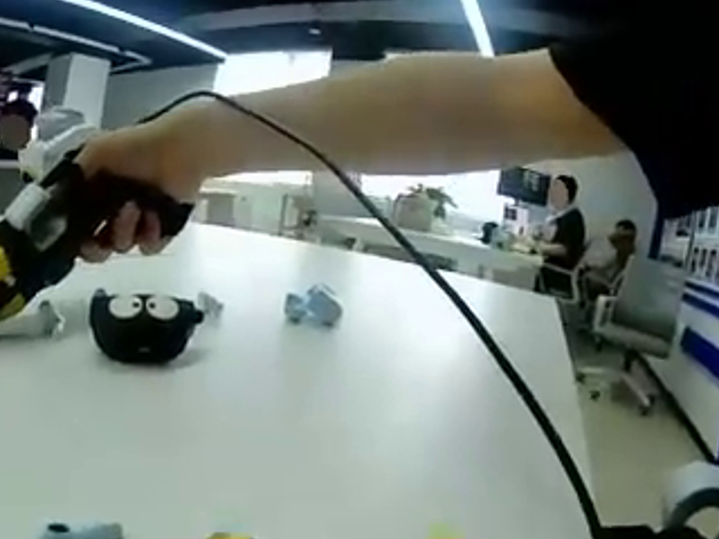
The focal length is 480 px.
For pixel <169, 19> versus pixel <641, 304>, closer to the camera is pixel <641, 304>.
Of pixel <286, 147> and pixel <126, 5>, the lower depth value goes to pixel <286, 147>.
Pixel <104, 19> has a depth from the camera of 4.3 m.
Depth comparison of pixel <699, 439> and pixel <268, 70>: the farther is pixel <268, 70>.
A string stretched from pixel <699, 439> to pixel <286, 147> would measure 2.7 m.
